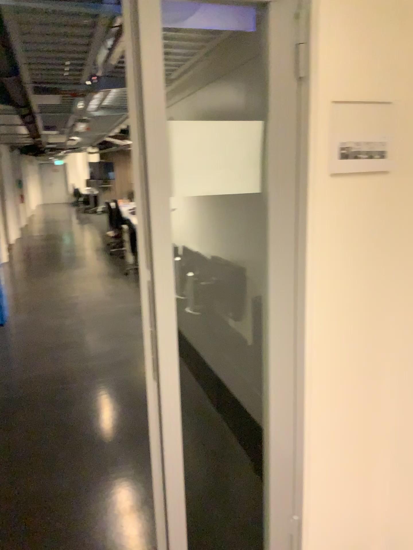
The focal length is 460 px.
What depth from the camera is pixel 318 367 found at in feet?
5.14

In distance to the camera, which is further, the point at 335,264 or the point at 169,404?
the point at 335,264

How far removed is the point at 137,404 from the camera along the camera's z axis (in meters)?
3.06

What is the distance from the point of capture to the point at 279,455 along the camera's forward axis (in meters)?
1.60

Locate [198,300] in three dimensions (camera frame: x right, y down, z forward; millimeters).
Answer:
(-50, 208, 3004)

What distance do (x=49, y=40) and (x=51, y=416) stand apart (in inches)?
85.1

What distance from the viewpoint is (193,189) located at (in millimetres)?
1377

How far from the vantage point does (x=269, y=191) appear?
4.70 ft

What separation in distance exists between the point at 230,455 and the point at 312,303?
1.31 m

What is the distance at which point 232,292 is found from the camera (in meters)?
2.78

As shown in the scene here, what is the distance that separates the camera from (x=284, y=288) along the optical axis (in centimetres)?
151

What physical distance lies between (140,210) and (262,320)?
21.4 inches

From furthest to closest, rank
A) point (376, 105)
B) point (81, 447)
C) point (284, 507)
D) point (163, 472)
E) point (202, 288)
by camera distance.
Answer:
1. point (202, 288)
2. point (81, 447)
3. point (284, 507)
4. point (163, 472)
5. point (376, 105)

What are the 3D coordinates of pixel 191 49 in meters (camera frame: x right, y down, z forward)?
(-0.08, -1.21, 2.54)

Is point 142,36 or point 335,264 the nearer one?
point 142,36

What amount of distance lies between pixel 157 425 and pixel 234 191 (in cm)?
78

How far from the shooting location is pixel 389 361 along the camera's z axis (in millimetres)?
1556

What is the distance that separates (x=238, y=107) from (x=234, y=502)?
223 cm

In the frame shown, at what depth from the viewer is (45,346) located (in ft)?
13.3

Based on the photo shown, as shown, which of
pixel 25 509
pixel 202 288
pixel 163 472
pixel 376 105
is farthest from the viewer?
pixel 202 288

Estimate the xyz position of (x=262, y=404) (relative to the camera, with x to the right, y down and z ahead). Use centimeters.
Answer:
(19, 45, 155)

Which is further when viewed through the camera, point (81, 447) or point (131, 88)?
point (81, 447)

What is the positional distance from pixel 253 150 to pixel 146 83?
1.20 ft
